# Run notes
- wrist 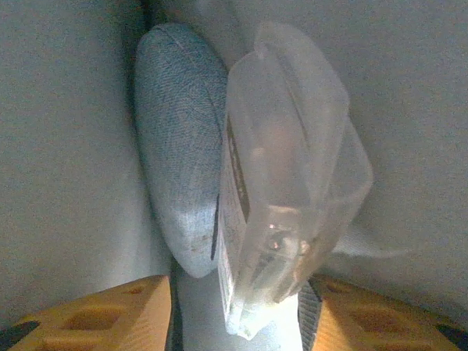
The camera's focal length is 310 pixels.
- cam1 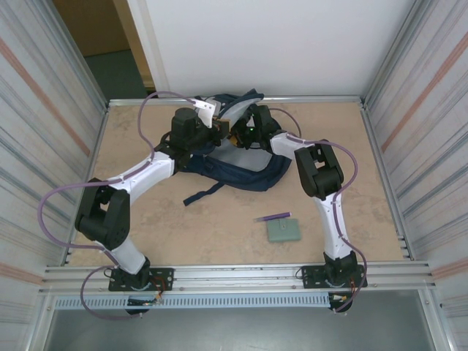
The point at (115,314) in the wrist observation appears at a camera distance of 7.1 centimeters.
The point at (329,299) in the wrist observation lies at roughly 7.4 centimeters from the camera.
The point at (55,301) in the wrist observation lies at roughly 8.0 centimeters from the camera.
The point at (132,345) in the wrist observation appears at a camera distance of 6.3 centimeters.
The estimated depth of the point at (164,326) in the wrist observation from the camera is 8.8 centimeters.
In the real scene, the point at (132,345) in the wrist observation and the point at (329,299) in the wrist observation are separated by 4.6 centimeters, point to point.
